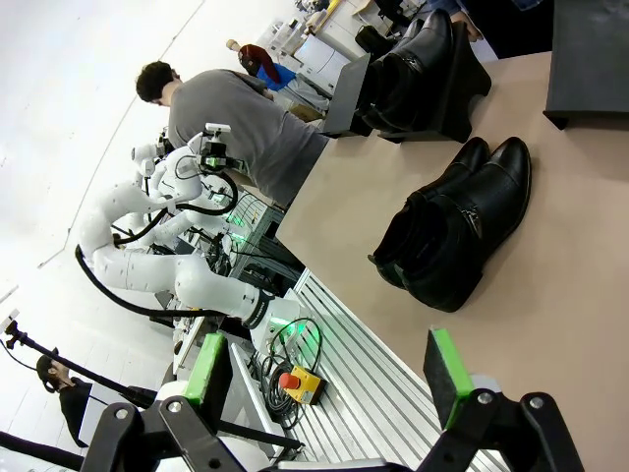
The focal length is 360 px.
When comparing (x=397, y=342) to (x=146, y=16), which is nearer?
(x=397, y=342)

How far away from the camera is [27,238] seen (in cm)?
295.1

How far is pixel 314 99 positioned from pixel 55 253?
341.4 centimetres

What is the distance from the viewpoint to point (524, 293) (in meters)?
0.371

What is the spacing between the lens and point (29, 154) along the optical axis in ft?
9.413

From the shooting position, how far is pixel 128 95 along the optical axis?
10.182ft

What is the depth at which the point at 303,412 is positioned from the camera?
84.6 cm

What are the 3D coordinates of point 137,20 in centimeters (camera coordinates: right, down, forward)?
(-186.2, -232.8, 286.8)

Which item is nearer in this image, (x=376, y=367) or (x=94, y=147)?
(x=376, y=367)

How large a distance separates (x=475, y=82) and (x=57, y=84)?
3.974m

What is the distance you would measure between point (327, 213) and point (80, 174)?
3.425 metres

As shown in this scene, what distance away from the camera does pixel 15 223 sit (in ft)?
9.705

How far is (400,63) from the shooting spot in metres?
0.564

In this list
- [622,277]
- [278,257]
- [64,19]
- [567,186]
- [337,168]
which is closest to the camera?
[622,277]

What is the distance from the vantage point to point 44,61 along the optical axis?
8.587 feet

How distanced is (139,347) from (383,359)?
299.6 centimetres

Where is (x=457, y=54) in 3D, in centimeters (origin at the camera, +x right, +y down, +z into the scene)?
(25.8, -34.1, 54.6)

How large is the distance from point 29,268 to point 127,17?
9.003 ft

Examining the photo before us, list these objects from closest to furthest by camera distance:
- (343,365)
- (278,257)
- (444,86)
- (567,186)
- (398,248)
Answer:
(567,186) < (398,248) < (444,86) < (343,365) < (278,257)

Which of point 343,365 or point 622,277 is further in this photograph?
point 343,365

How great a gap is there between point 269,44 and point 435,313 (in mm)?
3588

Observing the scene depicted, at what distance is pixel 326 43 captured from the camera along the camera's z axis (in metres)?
3.172

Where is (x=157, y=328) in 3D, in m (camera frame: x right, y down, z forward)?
(-1.650, 0.901, 3.408)
